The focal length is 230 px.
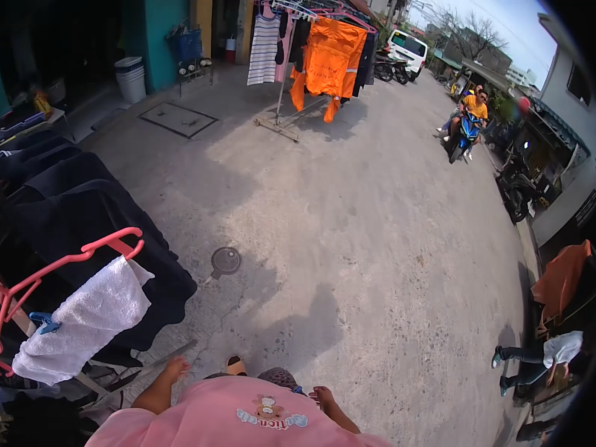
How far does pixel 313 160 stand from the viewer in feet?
6.894

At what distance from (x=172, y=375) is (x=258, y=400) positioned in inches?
12.10

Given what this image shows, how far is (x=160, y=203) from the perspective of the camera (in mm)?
1458

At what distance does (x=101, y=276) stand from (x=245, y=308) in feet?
3.745

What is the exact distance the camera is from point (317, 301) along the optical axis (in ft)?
4.554

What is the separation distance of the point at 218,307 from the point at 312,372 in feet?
2.196

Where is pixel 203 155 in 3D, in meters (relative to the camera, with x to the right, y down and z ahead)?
(-0.821, -0.607, 1.838)

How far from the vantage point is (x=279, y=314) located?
50.24 inches

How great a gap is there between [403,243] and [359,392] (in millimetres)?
1228

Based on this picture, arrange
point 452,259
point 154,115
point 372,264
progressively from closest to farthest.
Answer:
point 372,264 < point 452,259 < point 154,115

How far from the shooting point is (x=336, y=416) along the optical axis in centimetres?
41.1

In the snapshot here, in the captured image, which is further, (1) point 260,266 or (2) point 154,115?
(2) point 154,115

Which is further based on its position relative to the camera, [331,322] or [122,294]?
[331,322]

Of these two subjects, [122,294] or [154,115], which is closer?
[122,294]

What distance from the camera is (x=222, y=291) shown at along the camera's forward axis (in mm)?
1262

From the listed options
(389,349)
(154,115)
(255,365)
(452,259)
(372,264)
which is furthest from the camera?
(154,115)

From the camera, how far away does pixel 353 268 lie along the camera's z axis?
157.7 cm

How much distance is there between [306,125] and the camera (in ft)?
8.099

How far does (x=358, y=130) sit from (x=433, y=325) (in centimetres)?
233.3

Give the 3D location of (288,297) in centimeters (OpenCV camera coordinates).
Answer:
(-5.2, 45.8, 136.1)

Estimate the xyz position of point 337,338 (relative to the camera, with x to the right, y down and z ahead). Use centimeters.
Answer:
(26.1, 69.8, 126.5)

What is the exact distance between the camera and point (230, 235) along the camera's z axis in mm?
1507

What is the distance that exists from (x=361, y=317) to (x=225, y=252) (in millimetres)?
997
